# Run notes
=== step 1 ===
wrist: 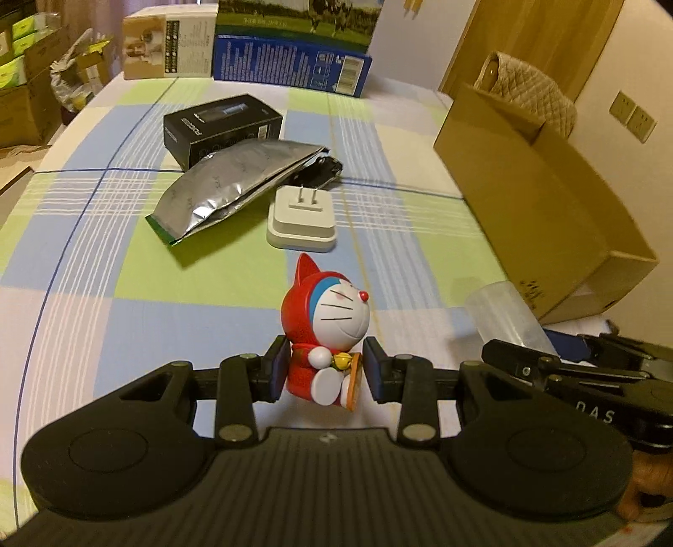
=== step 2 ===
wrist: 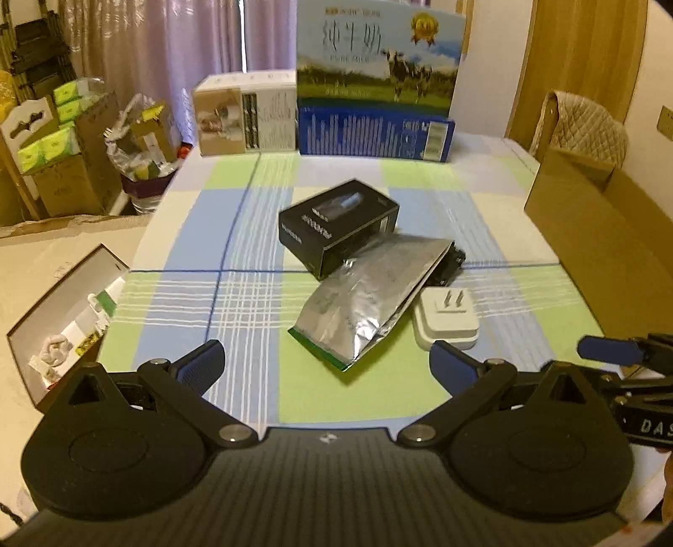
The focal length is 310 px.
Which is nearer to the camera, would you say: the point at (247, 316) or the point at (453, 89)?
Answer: the point at (247, 316)
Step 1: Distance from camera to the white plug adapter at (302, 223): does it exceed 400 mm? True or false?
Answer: false
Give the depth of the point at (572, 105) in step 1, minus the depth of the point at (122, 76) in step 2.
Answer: -458 mm
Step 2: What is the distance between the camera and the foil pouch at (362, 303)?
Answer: 273 mm
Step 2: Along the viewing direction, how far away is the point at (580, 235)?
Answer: 330 mm
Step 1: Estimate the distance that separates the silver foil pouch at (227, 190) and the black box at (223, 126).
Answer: 111 mm
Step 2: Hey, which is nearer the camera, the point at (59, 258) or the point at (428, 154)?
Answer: the point at (428, 154)
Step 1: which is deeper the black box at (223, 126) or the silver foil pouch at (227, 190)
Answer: the black box
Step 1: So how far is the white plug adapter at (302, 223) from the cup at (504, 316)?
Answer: 181 mm
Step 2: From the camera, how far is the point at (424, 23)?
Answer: 370 mm
